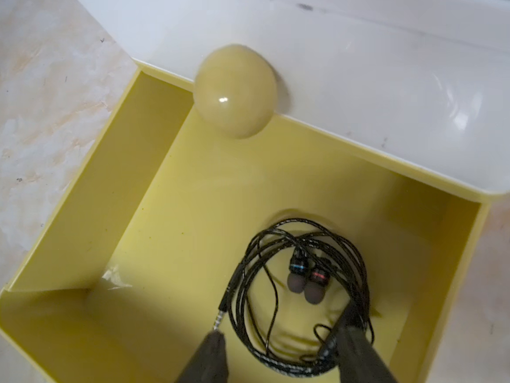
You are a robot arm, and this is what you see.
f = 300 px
- Please say whether the wired earphones at (305, 287) lies to the right of the robot's hand. Format: JSON
- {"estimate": true}
- Approach-axis distance from fingertips to the wired earphones at (305, 287), please. Give it in inches. Format: JSON
- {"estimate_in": 2.5}
